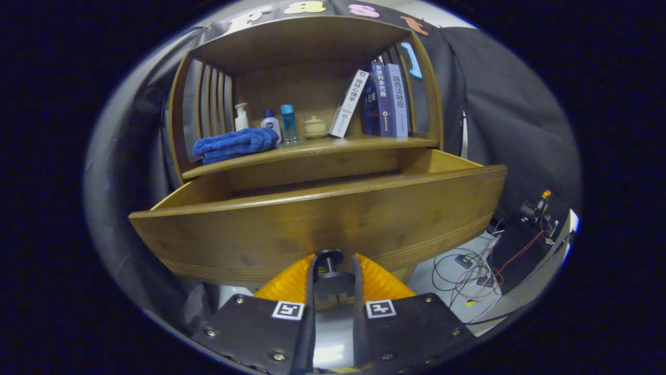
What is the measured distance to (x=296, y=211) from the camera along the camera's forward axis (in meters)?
0.124

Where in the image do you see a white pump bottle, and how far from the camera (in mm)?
(241, 116), 430 mm

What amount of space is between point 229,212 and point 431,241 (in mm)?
212

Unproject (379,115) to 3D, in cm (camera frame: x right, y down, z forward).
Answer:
(11.0, -23.3, 38.5)

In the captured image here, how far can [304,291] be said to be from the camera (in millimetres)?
86

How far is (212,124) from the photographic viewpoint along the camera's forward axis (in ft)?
1.092

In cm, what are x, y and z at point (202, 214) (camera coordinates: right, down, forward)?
(-11.6, 2.0, 11.3)

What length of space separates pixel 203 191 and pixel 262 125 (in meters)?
0.320

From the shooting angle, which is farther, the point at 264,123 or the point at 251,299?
the point at 264,123

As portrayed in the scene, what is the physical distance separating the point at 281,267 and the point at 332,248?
0.191 feet

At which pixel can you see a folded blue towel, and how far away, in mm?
(234,144), 277 mm

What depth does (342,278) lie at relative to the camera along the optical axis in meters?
0.112

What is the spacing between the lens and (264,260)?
142 millimetres

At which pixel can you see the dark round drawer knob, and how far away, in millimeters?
(329, 257), 141 millimeters

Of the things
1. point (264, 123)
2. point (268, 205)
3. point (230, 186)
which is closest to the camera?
point (268, 205)

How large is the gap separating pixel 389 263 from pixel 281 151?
0.841 ft

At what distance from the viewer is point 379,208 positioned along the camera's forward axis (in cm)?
13.6

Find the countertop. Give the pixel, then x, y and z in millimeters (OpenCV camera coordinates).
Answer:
(358,143), at (39, -103, 287)

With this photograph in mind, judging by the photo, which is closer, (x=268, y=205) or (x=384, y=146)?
(x=268, y=205)

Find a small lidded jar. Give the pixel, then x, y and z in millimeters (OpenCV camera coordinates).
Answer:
[314,126], at (-65, -229, 462)

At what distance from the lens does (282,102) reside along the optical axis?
50.3 centimetres

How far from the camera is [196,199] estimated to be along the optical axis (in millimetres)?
239
